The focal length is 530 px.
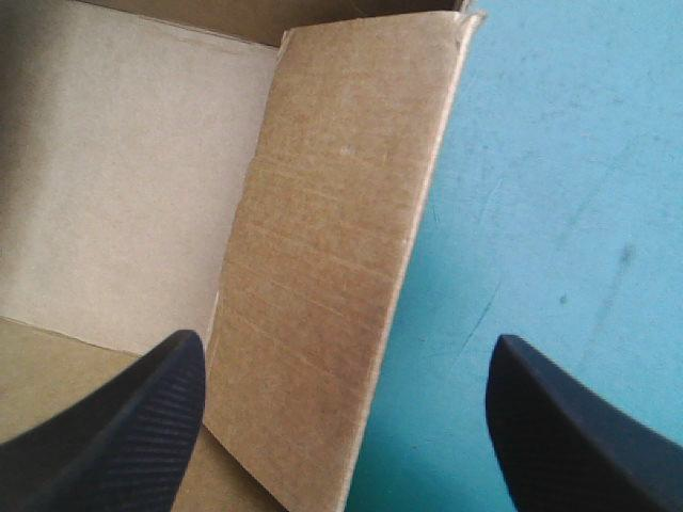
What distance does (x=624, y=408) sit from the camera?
267 millimetres

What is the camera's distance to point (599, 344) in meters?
0.27

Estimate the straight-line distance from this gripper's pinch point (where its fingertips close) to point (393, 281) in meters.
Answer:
0.04

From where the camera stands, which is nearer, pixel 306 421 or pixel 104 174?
pixel 306 421

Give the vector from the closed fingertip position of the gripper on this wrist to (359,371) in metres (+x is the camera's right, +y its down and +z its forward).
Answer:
(0.004, 0.011, 0.039)

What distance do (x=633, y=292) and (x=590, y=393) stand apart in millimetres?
199

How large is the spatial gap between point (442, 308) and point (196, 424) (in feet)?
0.58

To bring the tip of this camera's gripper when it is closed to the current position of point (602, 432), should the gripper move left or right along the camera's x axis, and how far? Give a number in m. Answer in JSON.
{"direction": "right", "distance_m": 0.038}

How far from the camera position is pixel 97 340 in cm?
28.6

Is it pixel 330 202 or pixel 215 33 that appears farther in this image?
pixel 215 33

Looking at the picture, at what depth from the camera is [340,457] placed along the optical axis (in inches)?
6.38

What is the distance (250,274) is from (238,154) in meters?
0.09

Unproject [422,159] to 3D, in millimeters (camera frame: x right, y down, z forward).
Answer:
(24, -21, 152)

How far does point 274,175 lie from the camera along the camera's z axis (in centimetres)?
20.8

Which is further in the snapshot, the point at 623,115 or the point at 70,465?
the point at 623,115

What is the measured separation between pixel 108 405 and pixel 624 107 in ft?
0.87

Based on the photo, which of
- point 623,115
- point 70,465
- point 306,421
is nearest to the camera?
point 70,465

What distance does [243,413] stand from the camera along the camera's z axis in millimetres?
201

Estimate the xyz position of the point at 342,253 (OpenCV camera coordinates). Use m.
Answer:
(0.001, 0.007, 0.173)

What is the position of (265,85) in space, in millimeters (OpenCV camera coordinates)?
(-39, -76, 274)

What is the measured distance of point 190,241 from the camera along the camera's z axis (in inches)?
11.04

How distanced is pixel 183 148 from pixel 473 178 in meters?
0.15

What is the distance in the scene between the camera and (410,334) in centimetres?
27.4

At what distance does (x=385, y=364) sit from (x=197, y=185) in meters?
0.14

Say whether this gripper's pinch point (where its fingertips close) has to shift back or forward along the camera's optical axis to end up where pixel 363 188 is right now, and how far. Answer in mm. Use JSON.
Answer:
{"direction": "forward", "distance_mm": 47}

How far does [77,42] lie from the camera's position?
282mm

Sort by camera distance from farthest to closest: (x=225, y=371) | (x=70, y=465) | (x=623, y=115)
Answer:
1. (x=623, y=115)
2. (x=225, y=371)
3. (x=70, y=465)
